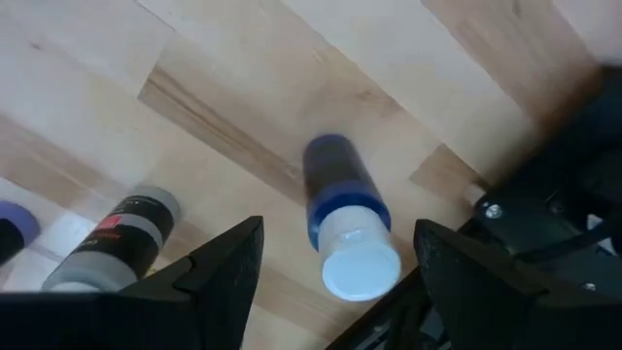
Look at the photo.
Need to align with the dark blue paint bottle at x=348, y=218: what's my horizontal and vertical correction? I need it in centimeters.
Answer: 0.2 right and 0.4 up
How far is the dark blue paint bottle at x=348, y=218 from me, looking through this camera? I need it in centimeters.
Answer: 11.0
